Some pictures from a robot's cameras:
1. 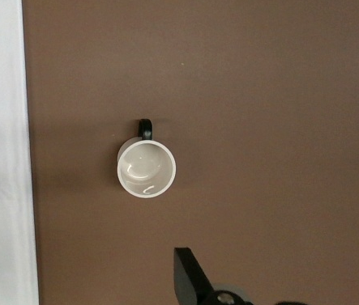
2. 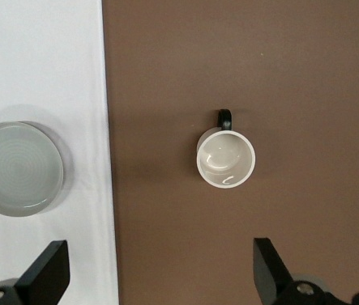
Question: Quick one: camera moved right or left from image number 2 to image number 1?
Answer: right

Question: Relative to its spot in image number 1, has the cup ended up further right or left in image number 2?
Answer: right

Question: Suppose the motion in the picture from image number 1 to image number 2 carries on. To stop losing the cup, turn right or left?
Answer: right

